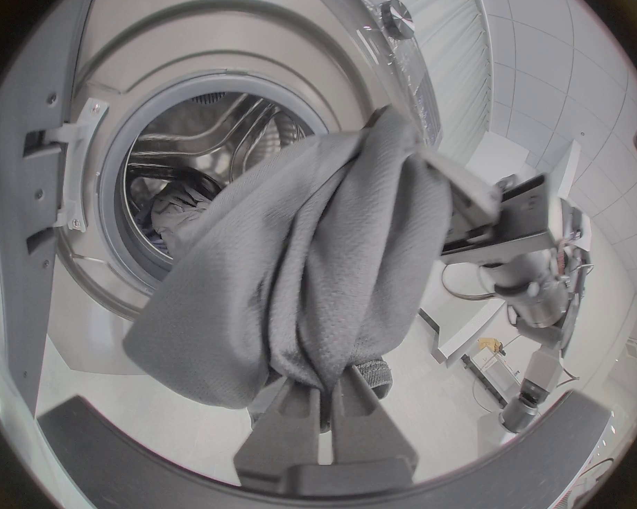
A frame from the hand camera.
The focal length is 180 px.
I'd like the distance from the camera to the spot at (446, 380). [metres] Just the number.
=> 1.167
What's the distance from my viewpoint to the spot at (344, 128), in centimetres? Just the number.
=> 20.9
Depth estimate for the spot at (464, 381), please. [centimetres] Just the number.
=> 132.8
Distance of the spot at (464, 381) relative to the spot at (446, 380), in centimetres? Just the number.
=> 52.2
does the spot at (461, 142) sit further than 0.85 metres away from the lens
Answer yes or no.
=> yes
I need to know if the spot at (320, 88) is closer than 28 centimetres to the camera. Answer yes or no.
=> yes
